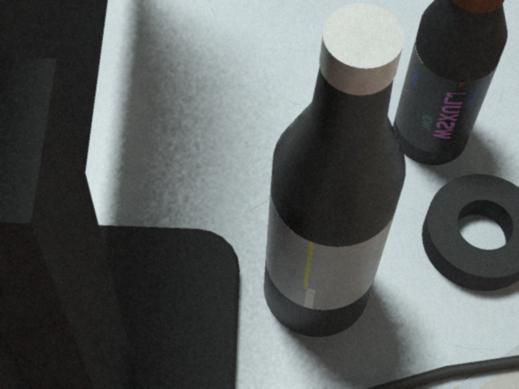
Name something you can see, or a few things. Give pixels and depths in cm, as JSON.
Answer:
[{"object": "bottle", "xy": [336, 179], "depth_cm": 41.6}]

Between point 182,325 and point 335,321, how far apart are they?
0.083 m

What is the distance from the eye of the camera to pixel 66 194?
1.049ft

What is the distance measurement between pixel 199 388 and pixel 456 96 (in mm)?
210

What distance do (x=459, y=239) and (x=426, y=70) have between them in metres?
0.098

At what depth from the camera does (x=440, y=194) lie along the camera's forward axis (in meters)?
0.577

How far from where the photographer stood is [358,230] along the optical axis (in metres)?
0.441

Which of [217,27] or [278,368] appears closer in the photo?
[278,368]

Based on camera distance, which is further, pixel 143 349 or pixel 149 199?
pixel 149 199

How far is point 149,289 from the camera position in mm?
553

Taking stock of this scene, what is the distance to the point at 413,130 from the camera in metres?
0.585

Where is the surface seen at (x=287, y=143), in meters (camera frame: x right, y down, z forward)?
(0.012, -0.022, 0.432)

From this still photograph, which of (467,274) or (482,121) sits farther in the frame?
(482,121)

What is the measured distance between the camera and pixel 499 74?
0.643 meters

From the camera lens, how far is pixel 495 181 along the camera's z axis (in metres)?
0.582

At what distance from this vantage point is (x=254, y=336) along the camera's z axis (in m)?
0.552

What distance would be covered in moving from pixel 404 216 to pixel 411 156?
0.133 ft

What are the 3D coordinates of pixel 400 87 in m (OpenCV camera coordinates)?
(0.090, -0.069, 0.636)
